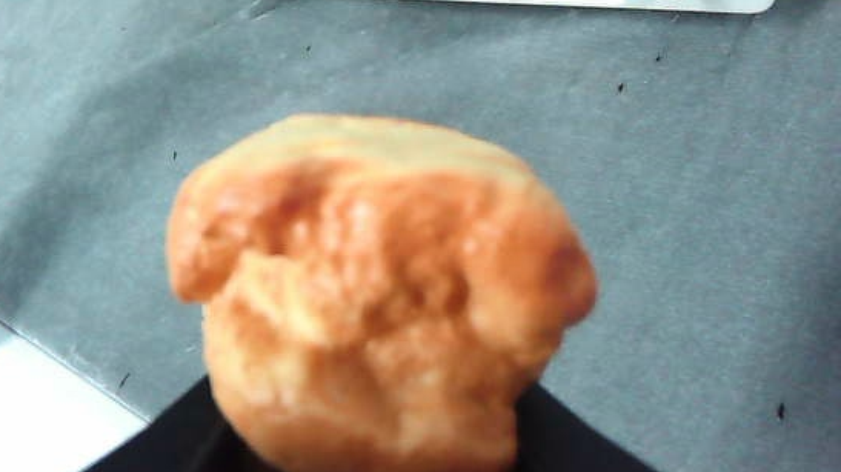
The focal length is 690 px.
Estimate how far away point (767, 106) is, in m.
0.312
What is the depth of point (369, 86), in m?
0.439
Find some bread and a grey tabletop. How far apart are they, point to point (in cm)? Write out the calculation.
Bread: pixel (378, 311), depth ≈ 7.3 cm
Grey tabletop: pixel (718, 229), depth ≈ 30.0 cm
Difference across the image ≈ 15.2 cm
Depth difference = 30.0 − 7.3 = 22.7 cm
Straight-line distance = √(difference across the image² + depth difference²) = √(15.2² + 22.7²) = 27.3 cm
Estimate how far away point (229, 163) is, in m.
0.082
